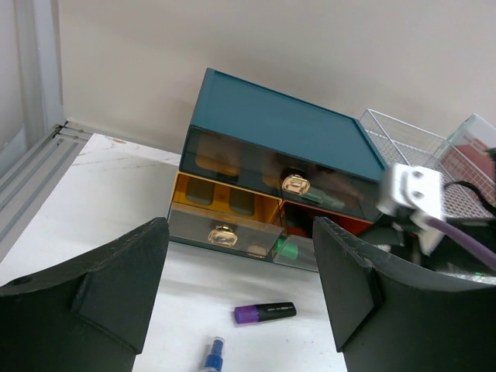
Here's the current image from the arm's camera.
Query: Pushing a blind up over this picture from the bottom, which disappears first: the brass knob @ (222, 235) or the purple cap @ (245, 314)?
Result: The purple cap
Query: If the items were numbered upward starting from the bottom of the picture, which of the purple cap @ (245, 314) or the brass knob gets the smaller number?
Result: The purple cap
